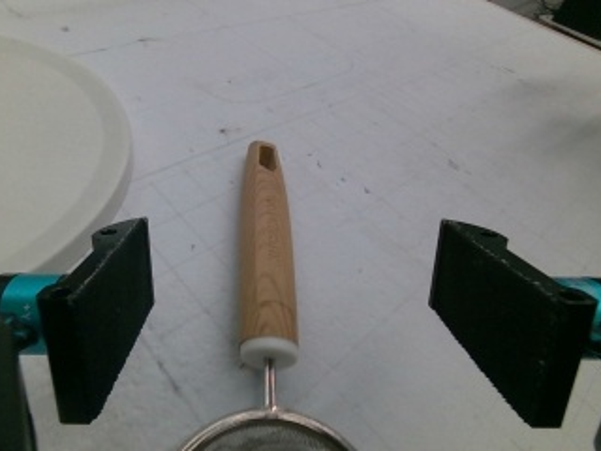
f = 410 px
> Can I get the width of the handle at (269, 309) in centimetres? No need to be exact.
2 cm
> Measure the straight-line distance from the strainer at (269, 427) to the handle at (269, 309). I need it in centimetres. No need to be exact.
4 cm
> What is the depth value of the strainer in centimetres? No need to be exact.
12 cm
